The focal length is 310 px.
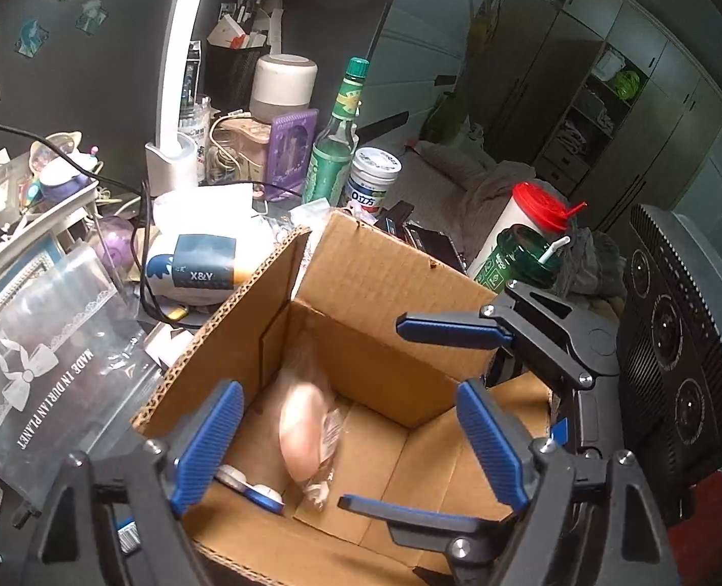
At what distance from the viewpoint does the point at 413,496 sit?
0.652 ft

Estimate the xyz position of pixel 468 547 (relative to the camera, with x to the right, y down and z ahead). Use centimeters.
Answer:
(3.8, 8.8, 7.6)

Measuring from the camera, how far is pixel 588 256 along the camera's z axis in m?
0.960

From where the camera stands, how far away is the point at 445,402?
0.792 feet

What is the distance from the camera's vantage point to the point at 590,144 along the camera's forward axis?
6.070 ft

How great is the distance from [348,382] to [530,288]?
180 mm

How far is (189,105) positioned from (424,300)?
38.7 centimetres

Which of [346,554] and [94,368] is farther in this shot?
[94,368]

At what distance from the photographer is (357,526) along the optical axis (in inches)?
8.71

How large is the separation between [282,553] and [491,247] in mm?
391

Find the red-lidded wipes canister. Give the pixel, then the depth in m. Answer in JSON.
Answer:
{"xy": [529, 223], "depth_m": 0.338}

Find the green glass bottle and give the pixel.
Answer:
[336,142]

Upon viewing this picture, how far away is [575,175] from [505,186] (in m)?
1.945

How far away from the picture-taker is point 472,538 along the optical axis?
0.259 ft

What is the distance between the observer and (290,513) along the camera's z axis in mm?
213

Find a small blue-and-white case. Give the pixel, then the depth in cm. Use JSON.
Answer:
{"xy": [252, 492], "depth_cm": 19.2}

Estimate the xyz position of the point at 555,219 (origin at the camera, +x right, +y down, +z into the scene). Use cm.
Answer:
(24.2, -9.1, 32.4)

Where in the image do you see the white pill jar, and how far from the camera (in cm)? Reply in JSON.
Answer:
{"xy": [374, 177], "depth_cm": 43.7}

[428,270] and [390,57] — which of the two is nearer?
[428,270]

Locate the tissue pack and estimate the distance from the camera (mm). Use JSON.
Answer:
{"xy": [199, 264], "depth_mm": 267}

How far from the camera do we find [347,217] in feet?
0.669

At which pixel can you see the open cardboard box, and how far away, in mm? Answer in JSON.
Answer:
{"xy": [377, 309], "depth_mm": 214}
